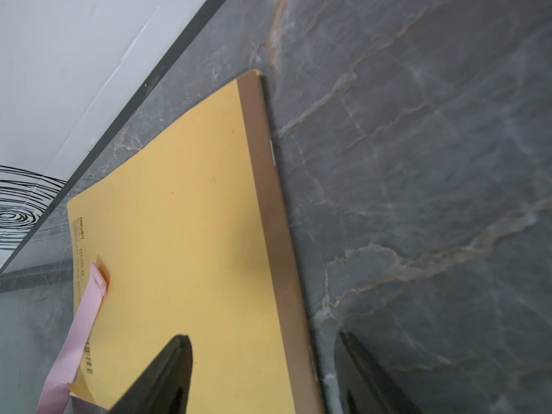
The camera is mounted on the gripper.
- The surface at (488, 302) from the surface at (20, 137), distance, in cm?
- 37.6 cm
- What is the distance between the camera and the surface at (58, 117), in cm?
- 22.5 cm
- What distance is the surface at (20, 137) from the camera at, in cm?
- 23.4 cm
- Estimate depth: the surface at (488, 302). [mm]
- 76 mm
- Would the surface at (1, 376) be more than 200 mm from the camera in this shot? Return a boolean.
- true
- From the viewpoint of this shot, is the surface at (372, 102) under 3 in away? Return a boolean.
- false
